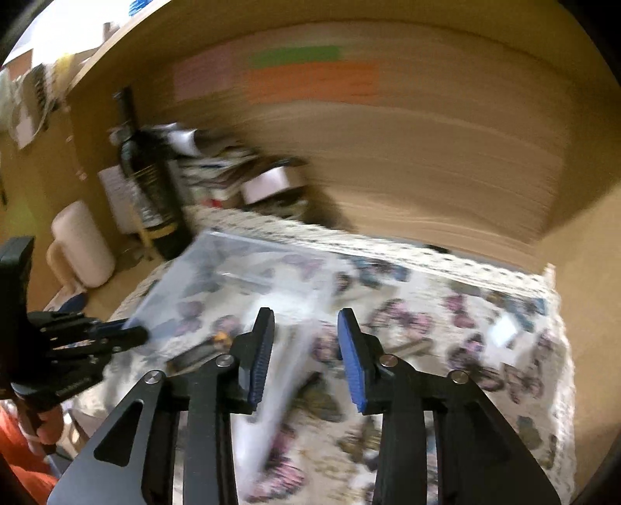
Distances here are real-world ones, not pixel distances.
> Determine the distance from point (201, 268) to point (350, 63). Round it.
13in
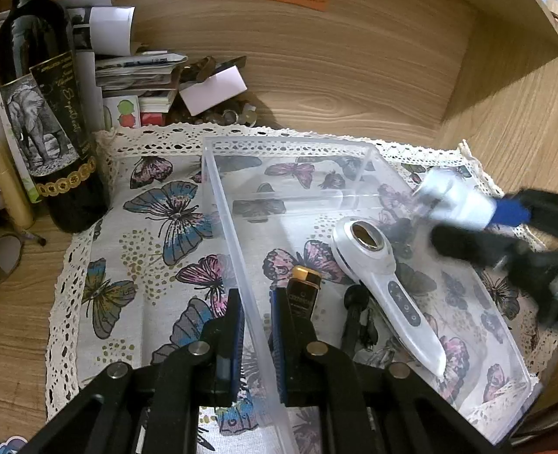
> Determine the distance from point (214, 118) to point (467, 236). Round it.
11in
